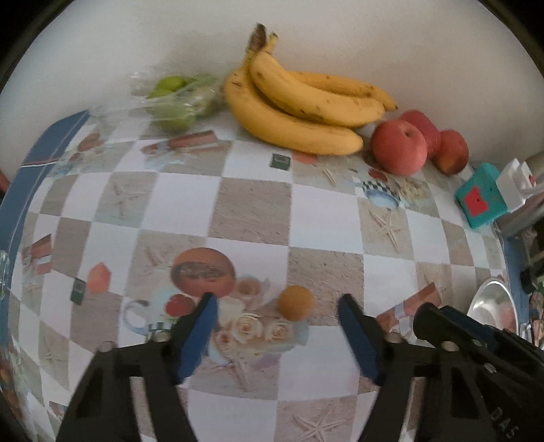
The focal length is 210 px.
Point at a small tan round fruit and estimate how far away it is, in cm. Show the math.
Position in the image: (295, 303)
Endpoints: (289, 320), (302, 286)
Apparent size = √((302 − 289)² + (320 − 286)²) = 36 px
Physical size ≈ 2.5 cm
Distance = focal length × physical size ÷ apparent size = 210 × 2.5 ÷ 36 = 14.6 cm
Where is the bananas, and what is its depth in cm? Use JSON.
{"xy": [299, 105], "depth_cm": 17.8}
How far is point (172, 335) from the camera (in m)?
0.072
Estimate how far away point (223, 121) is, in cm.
23.3
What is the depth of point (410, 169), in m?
0.201
